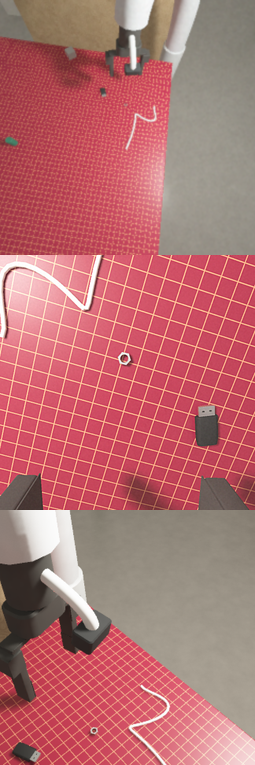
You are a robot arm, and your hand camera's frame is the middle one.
Q: How big is the gap between the gripper tips and the nut? Tell me briefly.
A: Straight-line range from the fingertips to the nut: 4.3 in.
Q: Please report the distance between the fingertips and the plug. Use a full sentence.
A: Right now, the plug is 4.6 in from the gripper tips.
